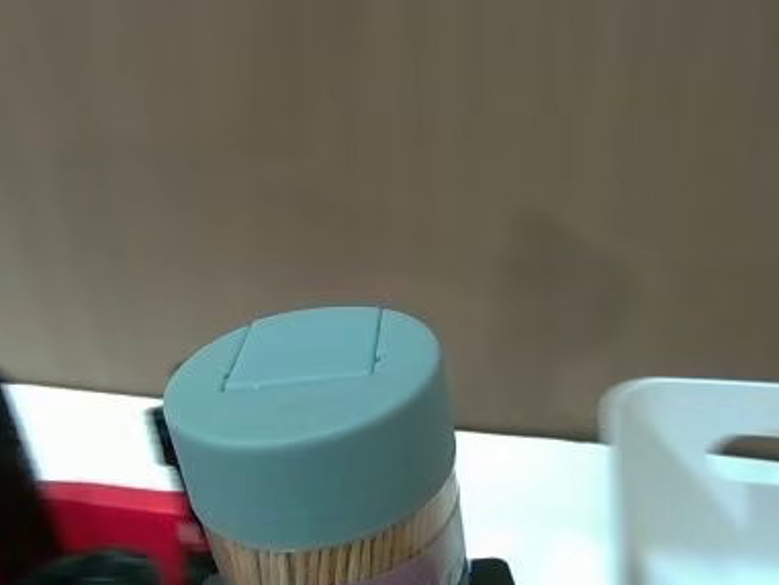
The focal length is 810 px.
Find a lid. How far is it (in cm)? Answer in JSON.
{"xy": [309, 420], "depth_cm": 11.5}
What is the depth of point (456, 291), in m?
0.492
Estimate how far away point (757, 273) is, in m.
0.439
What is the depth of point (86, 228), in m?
0.532
